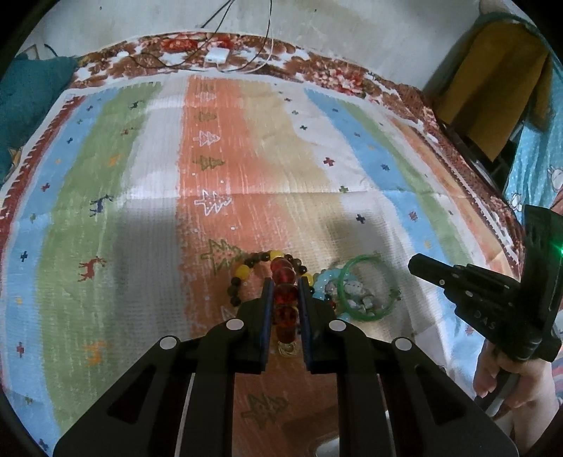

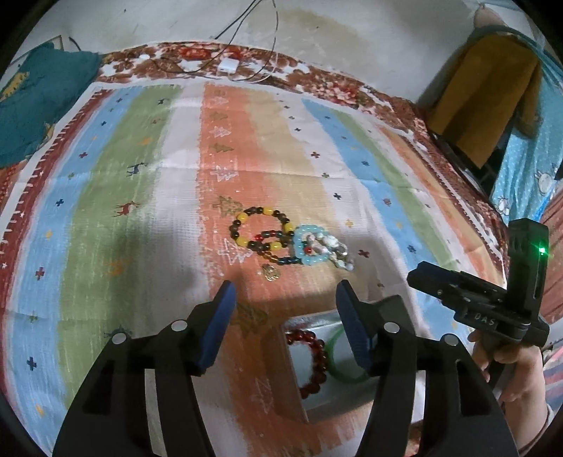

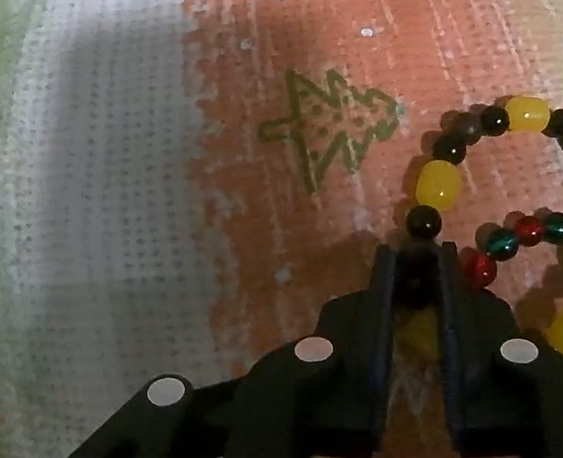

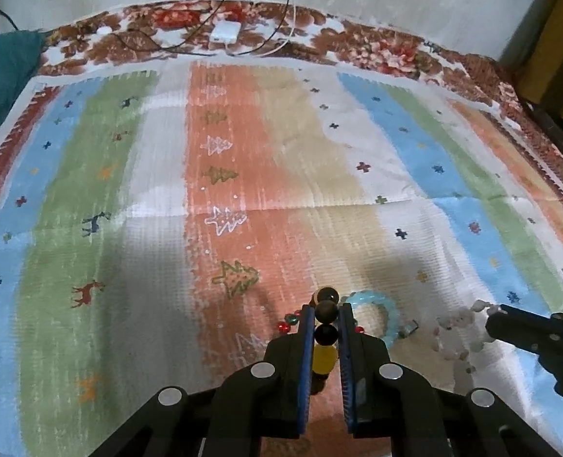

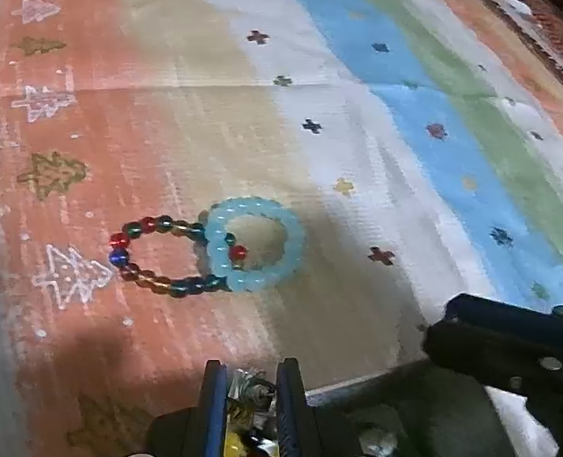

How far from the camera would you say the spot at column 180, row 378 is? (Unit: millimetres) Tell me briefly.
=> That's 222 millimetres.
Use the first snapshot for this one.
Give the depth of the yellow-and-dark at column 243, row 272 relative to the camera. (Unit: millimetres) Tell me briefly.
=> Roughly 202 millimetres from the viewpoint.
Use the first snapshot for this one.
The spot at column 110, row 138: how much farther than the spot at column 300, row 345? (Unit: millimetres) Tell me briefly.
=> 58 millimetres, approximately.
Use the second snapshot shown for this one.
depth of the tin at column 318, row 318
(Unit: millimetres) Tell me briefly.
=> I'd say 179 millimetres.
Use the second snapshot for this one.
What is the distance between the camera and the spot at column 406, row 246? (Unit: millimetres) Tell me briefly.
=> Maybe 371 millimetres.
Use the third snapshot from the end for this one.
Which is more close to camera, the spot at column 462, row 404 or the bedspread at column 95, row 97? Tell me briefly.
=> The spot at column 462, row 404 is nearer the lens.
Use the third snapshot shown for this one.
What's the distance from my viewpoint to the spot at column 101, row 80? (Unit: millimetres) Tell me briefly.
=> 145 millimetres from the camera.
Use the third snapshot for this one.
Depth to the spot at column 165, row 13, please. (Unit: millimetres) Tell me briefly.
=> 150 millimetres from the camera.
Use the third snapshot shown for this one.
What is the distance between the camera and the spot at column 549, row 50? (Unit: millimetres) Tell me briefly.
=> The spot at column 549, row 50 sits about 139 millimetres away.
